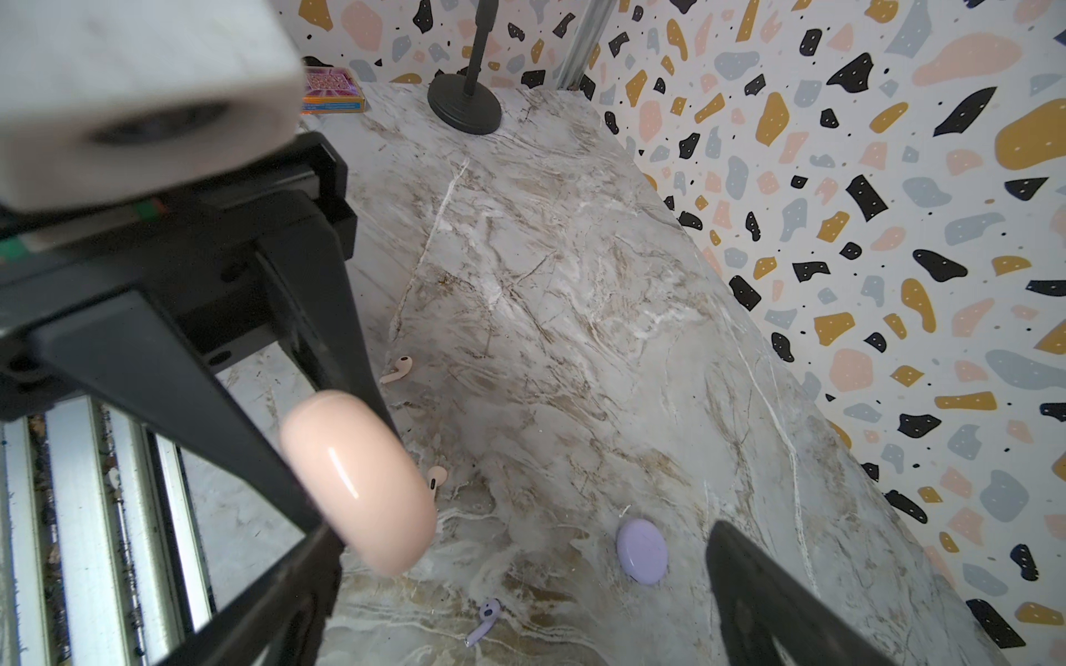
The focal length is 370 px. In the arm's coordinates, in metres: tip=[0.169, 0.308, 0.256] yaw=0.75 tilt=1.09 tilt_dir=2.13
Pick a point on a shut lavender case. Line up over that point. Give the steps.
Shut lavender case: at (642, 550)
Spot straight below the gripper: (414, 579)
Error right in the picture ≈ 0.198 m
Error up in the picture ≈ 0.020 m
Picture right, in the arm's axes = (cos(yaw), sin(yaw)) = (cos(0.75), sin(0.75)) = (0.732, 0.682)
Picture up, in the arm's axes = (-sin(yaw), cos(yaw)) = (-0.682, 0.732)
Move = error right × picture right + error up × picture up = 0.198 × (0.732, 0.682) + 0.020 × (-0.682, 0.732) = (0.131, 0.150) m
Target = tip + move = (0.169, 0.308) + (0.131, 0.150) = (0.300, 0.458) m
Distance to move = √(0.131² + 0.150²) = 0.199 m
Lined up to begin with (within 0.02 m)? 0.199 ≥ 0.02, so no
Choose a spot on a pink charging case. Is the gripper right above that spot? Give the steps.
Pink charging case: at (358, 478)
Spot straight below the gripper: (414, 579)
Error right in the picture ≈ -0.041 m
Error up in the picture ≈ 0.012 m
Picture right, in the arm's axes = (cos(yaw), sin(yaw)) = (cos(0.75), sin(0.75)) = (0.732, 0.682)
Picture up, in the arm's axes = (-sin(yaw), cos(yaw)) = (-0.682, 0.732)
Move = error right × picture right + error up × picture up = -0.041 × (0.732, 0.682) + 0.012 × (-0.682, 0.732) = (-0.038, -0.019) m
Target = tip + move = (0.169, 0.308) + (-0.038, -0.019) = (0.131, 0.289) m
Distance to move = √((-0.038)² + (-0.019)²) = 0.042 m
Lined up (within 0.02 m)? 0.042 ≥ 0.02, so no
